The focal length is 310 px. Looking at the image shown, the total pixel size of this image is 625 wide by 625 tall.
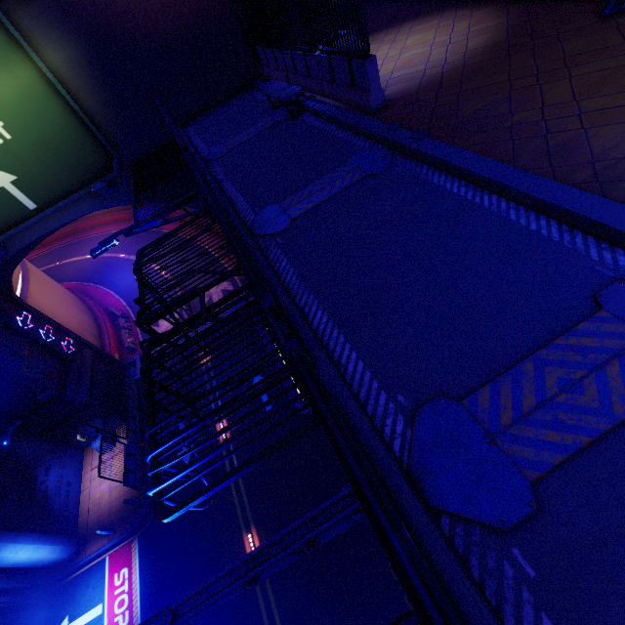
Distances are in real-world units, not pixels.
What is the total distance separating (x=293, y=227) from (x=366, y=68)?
404 centimetres

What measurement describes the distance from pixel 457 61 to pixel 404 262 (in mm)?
6535

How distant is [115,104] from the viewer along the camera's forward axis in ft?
37.9

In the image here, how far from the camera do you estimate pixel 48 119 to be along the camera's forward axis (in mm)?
10586

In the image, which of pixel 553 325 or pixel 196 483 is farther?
pixel 196 483

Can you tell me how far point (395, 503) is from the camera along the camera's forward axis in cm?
249

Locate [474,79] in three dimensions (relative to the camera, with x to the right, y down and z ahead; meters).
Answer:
(3.40, -4.90, 6.58)

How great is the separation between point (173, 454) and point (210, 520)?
15.7 feet

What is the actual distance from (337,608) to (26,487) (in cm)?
1680

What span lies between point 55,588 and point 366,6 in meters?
32.7

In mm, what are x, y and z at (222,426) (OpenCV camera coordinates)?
(-5429, 6838, 18781)

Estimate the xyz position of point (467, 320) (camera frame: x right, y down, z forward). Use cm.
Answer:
(171, 9, 345)

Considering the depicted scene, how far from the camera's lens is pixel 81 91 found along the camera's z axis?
11.0 m

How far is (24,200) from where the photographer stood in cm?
1164

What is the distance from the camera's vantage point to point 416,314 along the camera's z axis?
12.2ft

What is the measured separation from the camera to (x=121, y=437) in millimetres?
18672

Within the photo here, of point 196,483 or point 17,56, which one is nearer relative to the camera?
point 17,56

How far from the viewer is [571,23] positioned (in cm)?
664

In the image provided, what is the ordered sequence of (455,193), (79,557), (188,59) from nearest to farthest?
(455,193), (188,59), (79,557)

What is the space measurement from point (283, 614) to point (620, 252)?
54.0 ft

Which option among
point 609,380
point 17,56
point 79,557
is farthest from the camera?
point 79,557

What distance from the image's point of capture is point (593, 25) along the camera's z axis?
6277 mm

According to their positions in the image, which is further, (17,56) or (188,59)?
(188,59)
